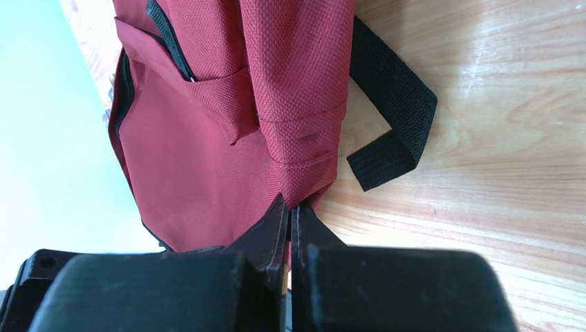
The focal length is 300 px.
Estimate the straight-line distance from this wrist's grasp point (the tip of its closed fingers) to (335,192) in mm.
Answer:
71

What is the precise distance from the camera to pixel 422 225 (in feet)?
0.543

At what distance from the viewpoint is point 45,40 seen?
61.3 centimetres

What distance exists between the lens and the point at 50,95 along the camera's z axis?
62.4 centimetres

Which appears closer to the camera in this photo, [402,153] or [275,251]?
[275,251]

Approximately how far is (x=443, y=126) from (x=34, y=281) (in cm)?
24.5

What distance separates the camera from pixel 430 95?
13.3cm

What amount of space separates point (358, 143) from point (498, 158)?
71mm

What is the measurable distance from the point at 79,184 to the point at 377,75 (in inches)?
29.04

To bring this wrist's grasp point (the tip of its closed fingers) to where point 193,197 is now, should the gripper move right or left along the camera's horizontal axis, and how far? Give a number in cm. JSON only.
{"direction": "left", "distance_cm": 8.5}

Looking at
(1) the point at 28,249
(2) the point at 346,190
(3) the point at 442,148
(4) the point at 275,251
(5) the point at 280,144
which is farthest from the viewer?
(1) the point at 28,249

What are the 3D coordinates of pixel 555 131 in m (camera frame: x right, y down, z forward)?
(0.098, -0.012, 0.108)

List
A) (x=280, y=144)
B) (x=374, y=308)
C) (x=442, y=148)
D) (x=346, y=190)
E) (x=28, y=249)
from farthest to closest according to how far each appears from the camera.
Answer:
1. (x=28, y=249)
2. (x=346, y=190)
3. (x=442, y=148)
4. (x=280, y=144)
5. (x=374, y=308)

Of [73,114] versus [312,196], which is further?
[73,114]

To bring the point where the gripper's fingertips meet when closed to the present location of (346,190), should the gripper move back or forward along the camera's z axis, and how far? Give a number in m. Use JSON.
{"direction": "forward", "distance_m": 0.050}

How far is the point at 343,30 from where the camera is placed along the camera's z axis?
10.1 cm

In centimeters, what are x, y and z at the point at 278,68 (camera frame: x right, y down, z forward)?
(-0.4, -3.3, 10.1)

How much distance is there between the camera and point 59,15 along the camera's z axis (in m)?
0.625

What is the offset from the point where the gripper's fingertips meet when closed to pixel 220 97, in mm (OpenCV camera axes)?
(-31, -54, 9)

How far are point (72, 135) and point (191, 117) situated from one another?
0.555m

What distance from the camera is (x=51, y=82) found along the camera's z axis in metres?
0.623

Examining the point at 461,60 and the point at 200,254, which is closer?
the point at 200,254

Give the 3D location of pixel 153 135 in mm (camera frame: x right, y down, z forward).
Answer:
(-137, -29, 297)

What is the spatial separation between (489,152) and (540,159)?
17 millimetres

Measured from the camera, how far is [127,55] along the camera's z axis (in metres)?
0.294

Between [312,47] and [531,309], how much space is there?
0.157m

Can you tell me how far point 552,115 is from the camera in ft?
0.351
